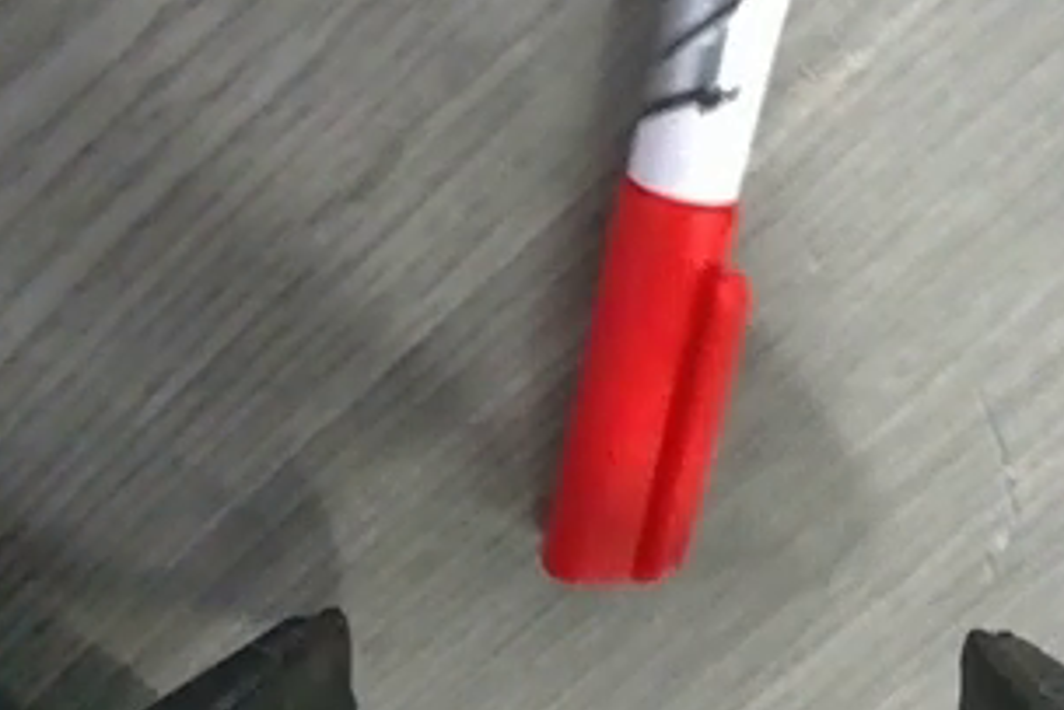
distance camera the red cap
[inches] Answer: 5.3
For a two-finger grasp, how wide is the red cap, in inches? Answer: 0.5
